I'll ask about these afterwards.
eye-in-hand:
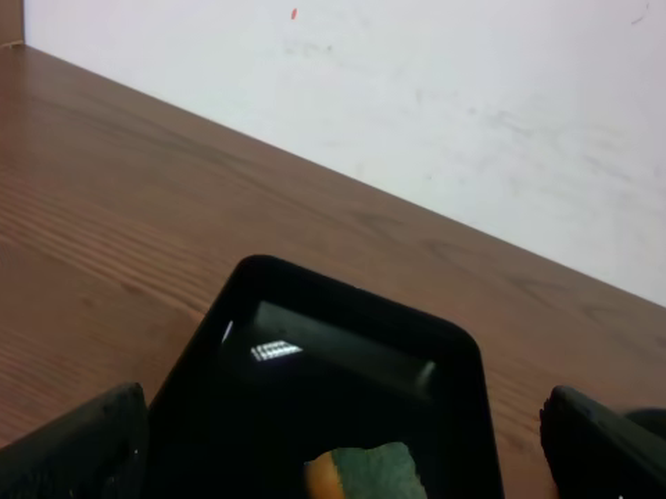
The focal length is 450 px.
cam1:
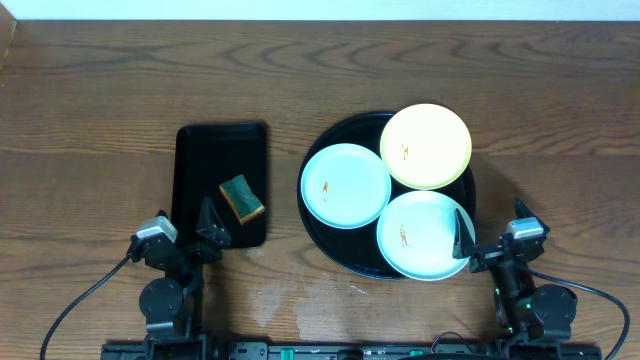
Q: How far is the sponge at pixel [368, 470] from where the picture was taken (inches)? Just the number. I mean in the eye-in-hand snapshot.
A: 9.1
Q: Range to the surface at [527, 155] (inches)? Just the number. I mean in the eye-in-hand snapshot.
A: 21.3
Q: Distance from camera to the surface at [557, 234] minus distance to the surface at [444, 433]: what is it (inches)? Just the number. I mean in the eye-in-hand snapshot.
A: 11.1
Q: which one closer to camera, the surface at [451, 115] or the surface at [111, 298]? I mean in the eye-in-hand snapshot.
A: surface at [111, 298]
